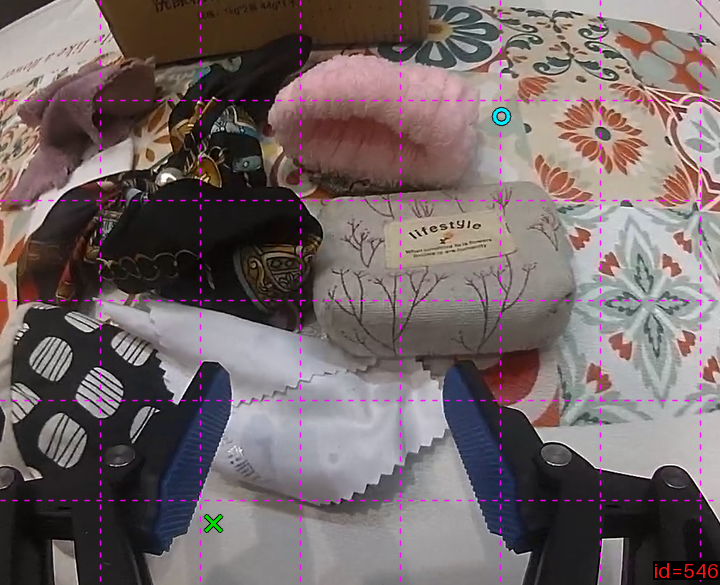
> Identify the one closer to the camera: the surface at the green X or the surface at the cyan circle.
The surface at the green X
